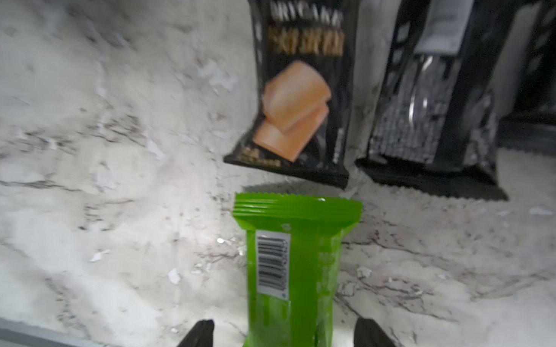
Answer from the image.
* **measured distance the spot at pixel (310, 50) to the spot at pixel (25, 39) (centimetres):** 13.6
* **the spot at pixel (264, 339) observed depth (centimetres):** 10.8
* **sensor-to-spot at pixel (310, 50) distance (centimetres):** 9.2
* **range the spot at pixel (89, 233) to the spot at pixel (50, 21) (centimetres):** 9.5
* **camera depth of the spot at pixel (89, 233) (centimetres):** 13.0
* **the spot at pixel (214, 310) camera depth (centimetres):** 12.7
* **depth to the spot at pixel (50, 21) (centimetres):** 12.3
* **the spot at pixel (264, 339) → the spot at pixel (214, 310) length (centimetres):** 3.3
